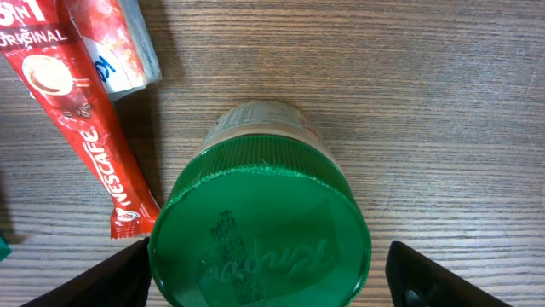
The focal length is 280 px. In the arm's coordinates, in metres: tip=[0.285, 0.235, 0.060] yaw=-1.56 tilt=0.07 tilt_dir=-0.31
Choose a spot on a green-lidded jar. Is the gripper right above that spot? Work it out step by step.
Green-lidded jar: pixel (260, 243)
Going straight down, the gripper lands at: (269, 254)
Gap right in the picture: about -0.003 m
Gap up in the picture: about 0.015 m
Picture right, in the arm's axes = (cos(yaw), sin(yaw)) = (cos(-1.56), sin(-1.56)) = (0.011, -1.000)
Picture up, in the arm's axes = (-sin(yaw), cos(yaw)) = (1.000, 0.011)
Move = gap right * picture right + gap up * picture up = -0.003 * (0.011, -1.000) + 0.015 * (1.000, 0.011) = (0.015, 0.003) m
Goal = tip + move = (0.285, 0.235) + (0.015, 0.003) = (0.300, 0.238) m
Distance to move = sqrt(0.015^2 + 0.003^2) = 0.015 m
Lined up (within 0.02 m)? 0.015 < 0.02, so yes
